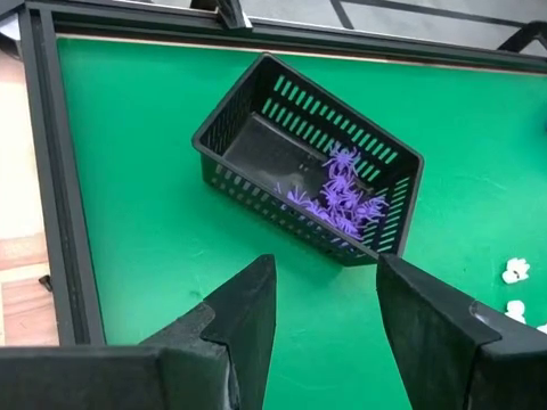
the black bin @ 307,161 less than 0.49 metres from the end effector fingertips yes
